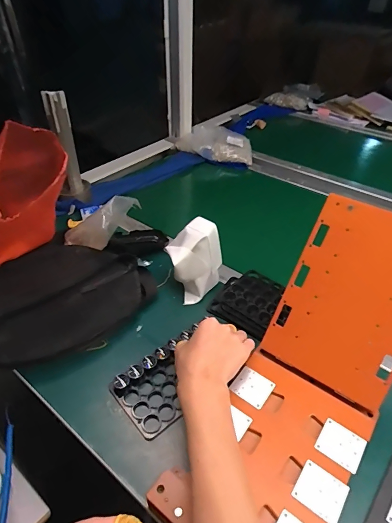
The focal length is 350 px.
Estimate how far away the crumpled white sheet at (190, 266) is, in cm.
61.7
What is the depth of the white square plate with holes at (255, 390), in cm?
46.8
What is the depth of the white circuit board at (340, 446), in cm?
41.3
